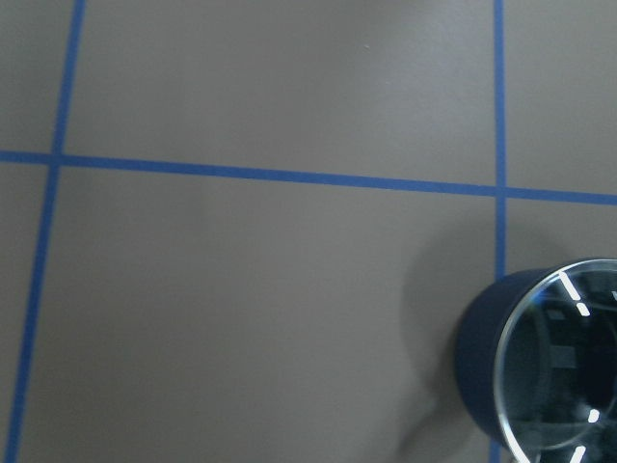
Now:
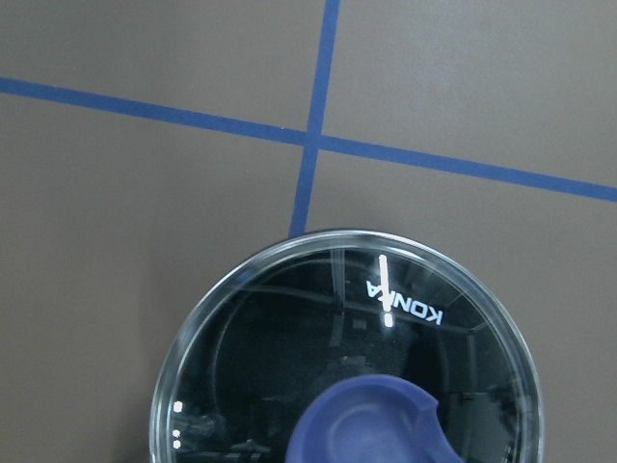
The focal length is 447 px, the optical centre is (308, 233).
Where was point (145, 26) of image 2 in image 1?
[373, 122]
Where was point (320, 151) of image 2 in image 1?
[507, 199]
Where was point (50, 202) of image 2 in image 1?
[328, 257]
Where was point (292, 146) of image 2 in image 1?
[488, 197]
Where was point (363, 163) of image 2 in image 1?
[538, 204]
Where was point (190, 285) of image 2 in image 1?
[434, 305]
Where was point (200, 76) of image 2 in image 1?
[417, 155]
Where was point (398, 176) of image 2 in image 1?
[563, 210]
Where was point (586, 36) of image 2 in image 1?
out of view
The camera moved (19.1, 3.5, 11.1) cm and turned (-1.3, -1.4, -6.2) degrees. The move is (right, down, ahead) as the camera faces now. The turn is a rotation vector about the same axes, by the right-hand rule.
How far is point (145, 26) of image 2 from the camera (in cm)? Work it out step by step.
Match in image 1: (373, 122)
Lens distortion: small
With the camera's turn undone = (373, 122) rotated by (1.3, 1.4, 6.2) degrees = (397, 119)
Disparity in x = 397 - 145 = 252 px
Pixels from centre = 397 - 308 = 89 px
Depth = (focal length × move right - pixels from centre × move ahead) / disparity = (447 × 19.1 - 89 × 11.1) / 252 = (8537.7 - 987.9) / 252 = 7549.8 / 252 = 30.0 cm
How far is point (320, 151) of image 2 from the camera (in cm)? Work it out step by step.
Match in image 1: (507, 199)
Lens distortion: small
With the camera's turn undone = (507, 199) rotated by (1.3, 1.4, 6.2) degrees = (524, 211)
Disparity in x = 524 - 320 = 204 px
Pixels from centre = 524 - 308 = 216 px
Depth = (focal length × move right - pixels from centre × move ahead) / disparity = (447 × 19.1 - 216 × 11.1) / 204 = (8537.7 - 2397.6) / 204 = 6140.1 / 204 = 30.1 cm
